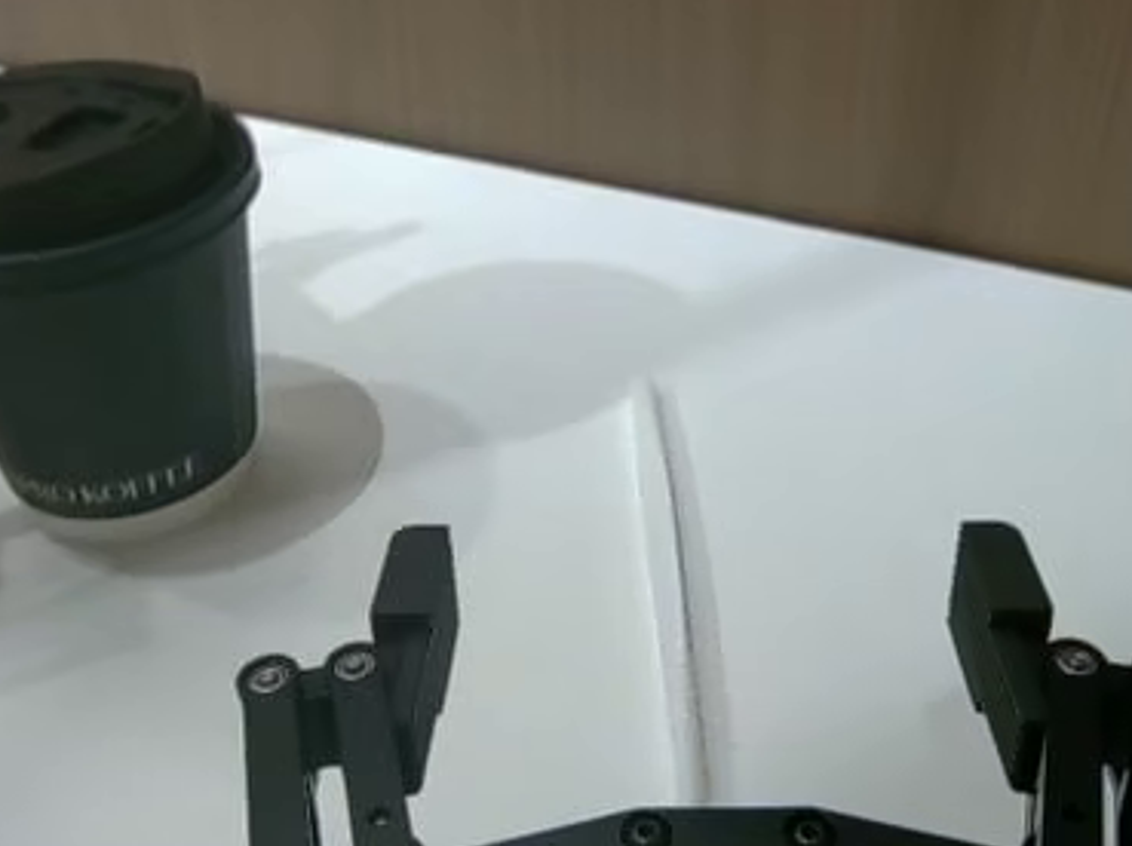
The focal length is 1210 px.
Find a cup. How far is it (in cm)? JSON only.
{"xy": [53, 209], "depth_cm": 25.3}
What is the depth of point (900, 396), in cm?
38.5
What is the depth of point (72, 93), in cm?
28.7
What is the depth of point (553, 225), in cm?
45.7
